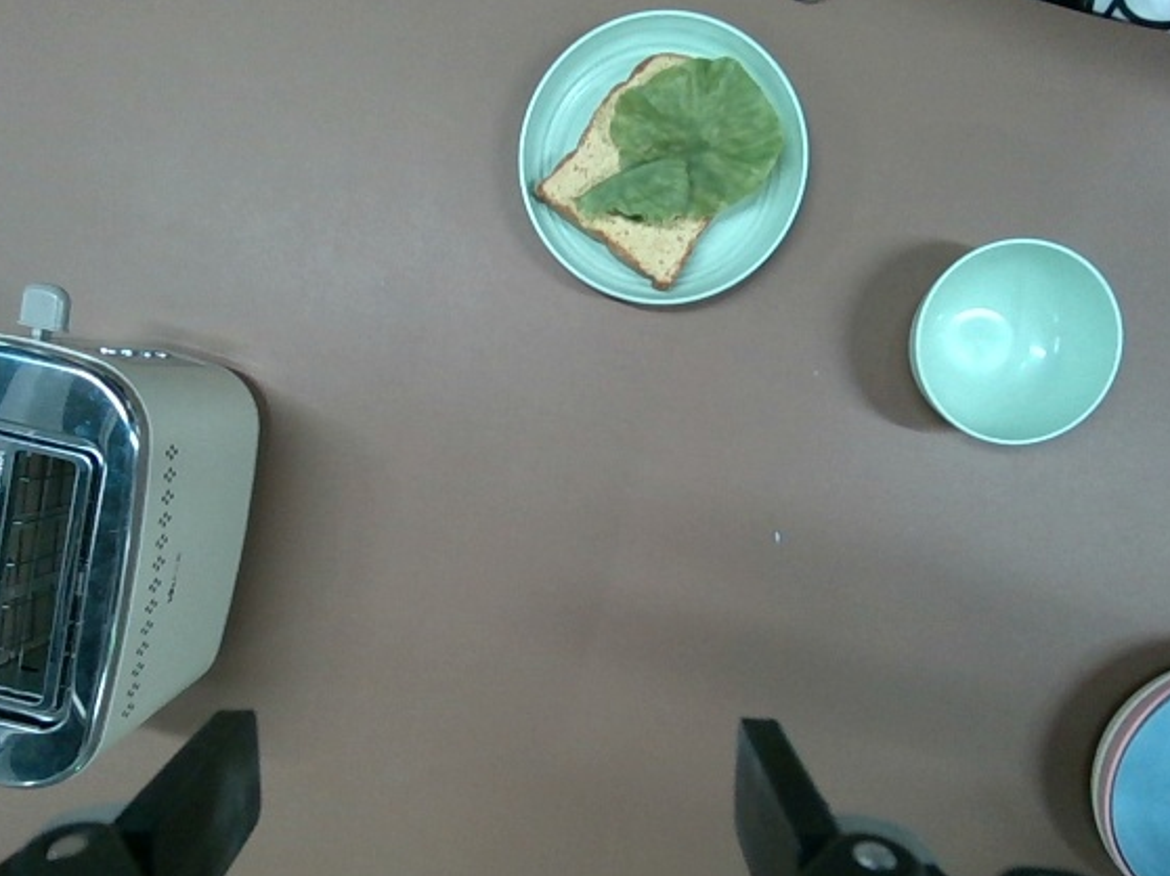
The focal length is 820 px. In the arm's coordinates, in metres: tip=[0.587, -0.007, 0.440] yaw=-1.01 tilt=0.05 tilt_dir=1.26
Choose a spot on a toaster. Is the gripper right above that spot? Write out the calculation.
Toaster: pixel (112, 455)
Where the gripper would land: (557, 510)
Gap right in the image ~ -0.233 m
Gap up in the image ~ 0.054 m
Image right, in the arm's axes = (cos(yaw), sin(yaw)) = (cos(-1.01), sin(-1.01)) = (0.532, -0.847)
Image up, in the arm's axes = (-sin(yaw), cos(yaw)) = (0.847, 0.532)
Move = gap right * image right + gap up * image up = -0.233 * (0.532, -0.847) + 0.054 * (0.847, 0.532) = (-0.078, 0.226) m
New position = tip + move = (0.587, -0.007) + (-0.078, 0.226) = (0.509, 0.219) m
Length of the move = sqrt((-0.078)**2 + 0.226**2) = 0.239 m
Lined up (within 0.02 m)? 0.239 >= 0.02, so no
